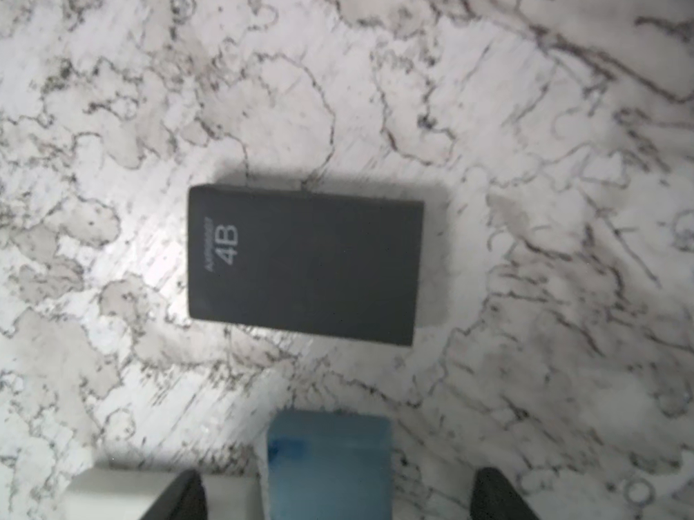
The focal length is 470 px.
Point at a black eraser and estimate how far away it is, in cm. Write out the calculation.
Location: (300, 261)
Edge pixels: (188, 255), (418, 274)
Size in the image = √((418 − 188)² + (274 − 255)²) = 231 px
Actual size ≈ 4.4 cm
Distance = focal length × actual size ÷ size in the image = 470 × 4.4 ÷ 231 = 9.0 cm
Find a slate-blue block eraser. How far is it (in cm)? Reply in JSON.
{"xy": [327, 451], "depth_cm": 9.3}
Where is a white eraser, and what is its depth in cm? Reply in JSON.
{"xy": [111, 497], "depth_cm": 10.5}
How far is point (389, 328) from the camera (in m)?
0.09
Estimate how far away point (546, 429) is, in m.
0.09
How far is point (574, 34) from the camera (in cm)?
8.2
